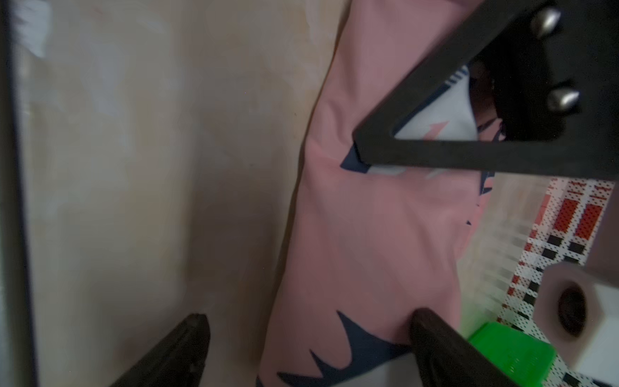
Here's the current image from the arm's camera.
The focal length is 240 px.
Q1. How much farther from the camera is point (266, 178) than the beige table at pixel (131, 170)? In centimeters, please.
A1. That's about 3.3 cm.

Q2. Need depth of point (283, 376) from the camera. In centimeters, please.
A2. Close to 10.3 cm.

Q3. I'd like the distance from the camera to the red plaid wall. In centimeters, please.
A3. The depth is 50.8 cm.

